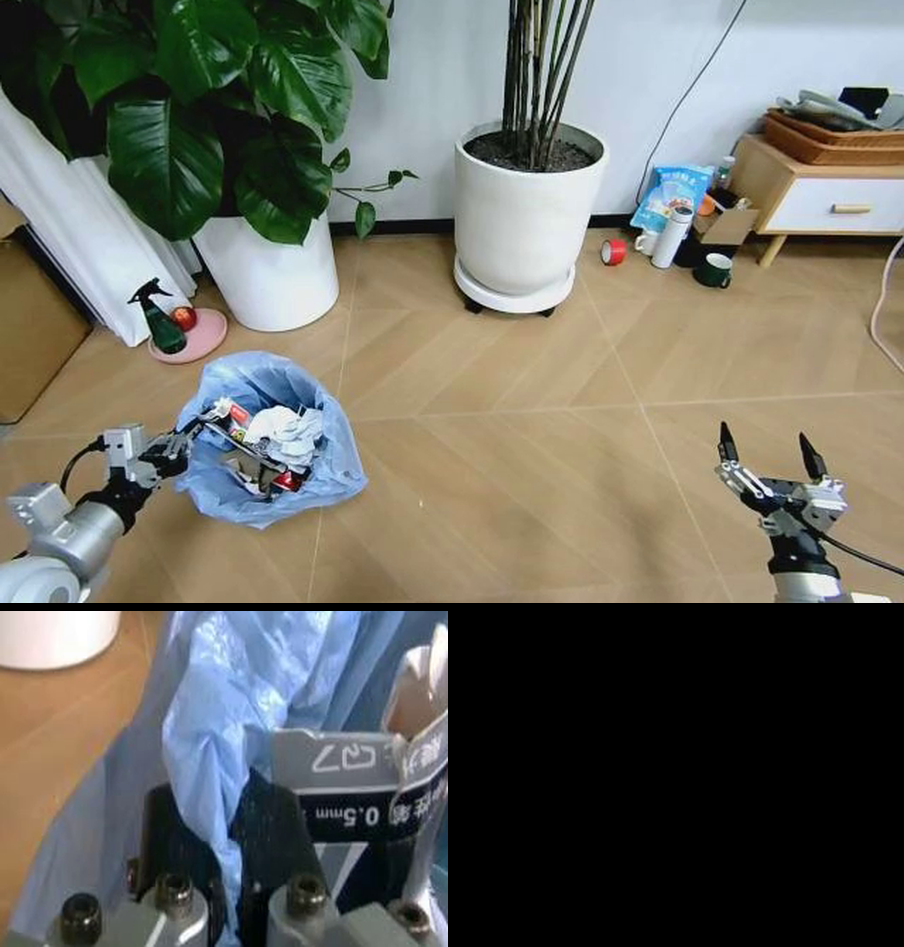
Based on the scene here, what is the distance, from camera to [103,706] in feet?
2.235

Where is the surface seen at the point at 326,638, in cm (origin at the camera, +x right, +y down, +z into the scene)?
(2.8, -3.0, 13.4)

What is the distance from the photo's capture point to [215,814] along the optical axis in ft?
0.333

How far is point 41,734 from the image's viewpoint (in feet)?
1.981

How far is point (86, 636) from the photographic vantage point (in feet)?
2.269

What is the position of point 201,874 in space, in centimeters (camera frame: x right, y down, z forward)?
(-0.5, 1.5, 9.7)

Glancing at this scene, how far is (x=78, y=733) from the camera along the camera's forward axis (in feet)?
2.076

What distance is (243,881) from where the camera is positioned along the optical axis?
10.2 centimetres

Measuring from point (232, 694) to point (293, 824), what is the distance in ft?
0.087

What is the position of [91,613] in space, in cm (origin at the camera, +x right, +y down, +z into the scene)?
(-20.0, -18.8, 67.7)

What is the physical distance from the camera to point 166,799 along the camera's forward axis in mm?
108

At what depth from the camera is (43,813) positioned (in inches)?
21.08

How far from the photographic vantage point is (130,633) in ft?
2.692
